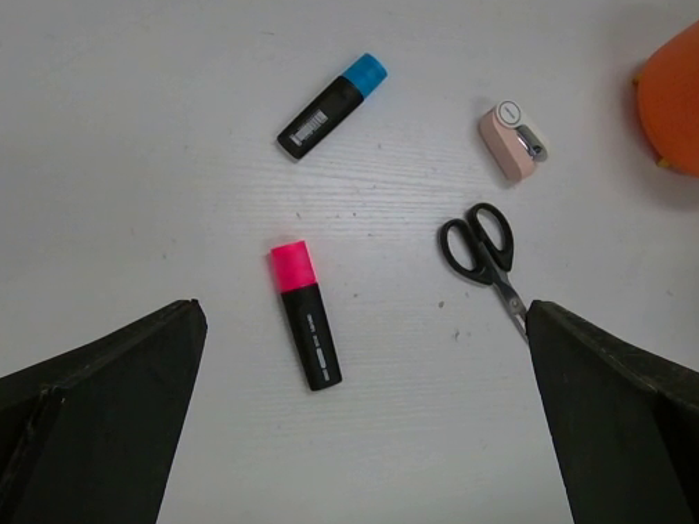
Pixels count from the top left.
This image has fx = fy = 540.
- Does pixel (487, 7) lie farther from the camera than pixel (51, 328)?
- yes
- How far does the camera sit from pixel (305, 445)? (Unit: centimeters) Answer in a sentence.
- The distance between the camera and pixel (305, 445) comes out to 37.8 centimetres.
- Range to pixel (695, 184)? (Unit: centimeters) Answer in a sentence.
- The scene depth at pixel (695, 184) is 52.2 centimetres.
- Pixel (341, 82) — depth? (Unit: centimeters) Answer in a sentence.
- The estimated depth of pixel (341, 82) from the camera is 41.6 centimetres.
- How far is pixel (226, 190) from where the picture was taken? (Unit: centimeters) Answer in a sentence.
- In this image, the depth of pixel (226, 190) is roughly 39.3 centimetres.
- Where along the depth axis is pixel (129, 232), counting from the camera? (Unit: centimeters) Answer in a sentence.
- Pixel (129, 232) appears at a camera distance of 37.1 centimetres.
